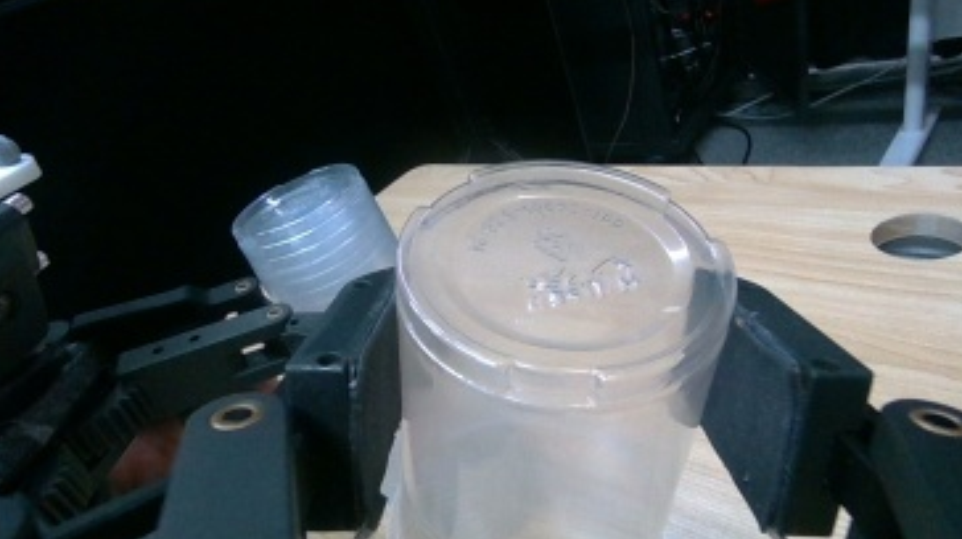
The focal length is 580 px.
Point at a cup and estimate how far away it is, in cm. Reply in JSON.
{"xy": [566, 281], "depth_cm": 8.3}
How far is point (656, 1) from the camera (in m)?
1.63
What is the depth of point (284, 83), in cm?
122.4
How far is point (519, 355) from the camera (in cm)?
7.3
